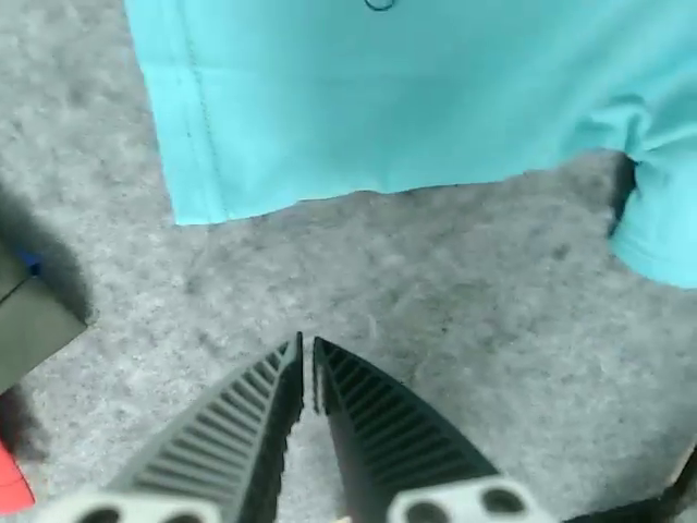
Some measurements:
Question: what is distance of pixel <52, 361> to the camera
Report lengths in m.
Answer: The camera is 0.216 m from pixel <52, 361>.

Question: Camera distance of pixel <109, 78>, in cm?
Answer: It's 16.3 cm away.

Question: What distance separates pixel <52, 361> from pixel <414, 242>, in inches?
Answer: Estimated: 6.5 in.

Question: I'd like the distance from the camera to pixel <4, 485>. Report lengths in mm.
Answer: Roughly 217 mm from the viewpoint.

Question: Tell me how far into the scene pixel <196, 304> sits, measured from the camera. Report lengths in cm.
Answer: It's 20.2 cm away.

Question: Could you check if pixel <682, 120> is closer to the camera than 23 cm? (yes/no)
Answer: yes

